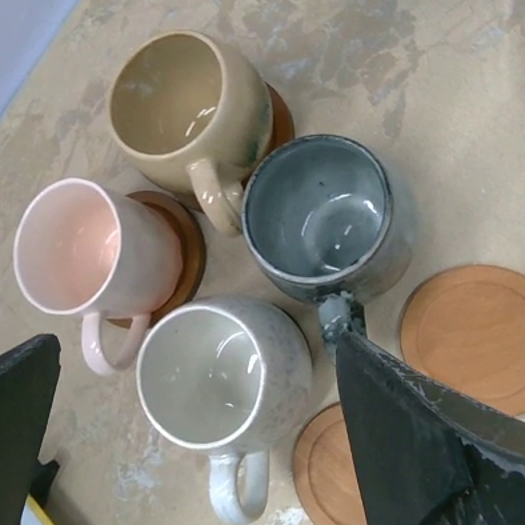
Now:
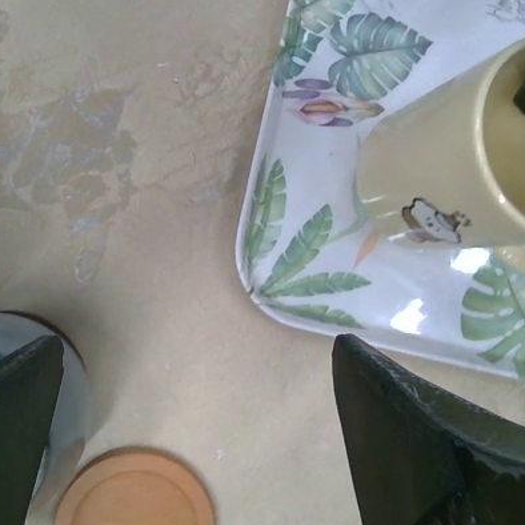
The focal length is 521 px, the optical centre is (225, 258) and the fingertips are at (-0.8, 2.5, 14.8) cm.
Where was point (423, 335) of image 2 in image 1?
out of view
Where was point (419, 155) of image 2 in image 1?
out of view
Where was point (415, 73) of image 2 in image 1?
out of view
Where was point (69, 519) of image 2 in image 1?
[414, 331]
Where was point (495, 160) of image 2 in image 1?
out of view
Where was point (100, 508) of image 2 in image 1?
[441, 319]
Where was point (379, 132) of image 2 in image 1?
out of view
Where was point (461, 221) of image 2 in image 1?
out of view
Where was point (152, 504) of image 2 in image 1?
[492, 312]
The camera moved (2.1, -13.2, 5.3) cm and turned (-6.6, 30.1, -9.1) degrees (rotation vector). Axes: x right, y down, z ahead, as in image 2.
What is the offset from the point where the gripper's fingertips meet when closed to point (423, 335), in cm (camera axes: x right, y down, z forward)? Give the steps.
In image 1: out of view, so can't triangulate
Estimated depth ≈ 31.5 cm
Right of the camera = (x − centre x) × depth ÷ focal length = (423 − 225) × 31.5 ÷ 521 = 12.0 cm
Down from the camera = (y − centre y) × depth ÷ focal length = (335 − 258) × 31.5 ÷ 521 = 4.7 cm
From the fingertips = (right, down, depth) − fingertips = (12.0, 4.7, 31.5) − (-0.8, 2.5, 14.8) = (12.8, 2.2, 16.7) cm
If I closed now, would that point be between the fingertips? no
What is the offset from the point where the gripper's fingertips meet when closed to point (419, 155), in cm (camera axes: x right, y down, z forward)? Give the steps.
In image 1: out of view, so can't triangulate
Estimated depth ≈ 22.6 cm
Right of the camera = (x − centre x) × depth ÷ focal length = (419 − 225) × 22.6 ÷ 521 = 8.4 cm
Down from the camera = (y − centre y) × depth ÷ focal length = (155 − 258) × 22.6 ÷ 521 = -4.5 cm
From the fingertips = (right, down, depth) − fingertips = (8.4, -4.5, 22.6) − (-0.8, 2.5, 14.8) = (9.2, -7.0, 7.8) cm
If I closed now, would that point be between the fingertips? no
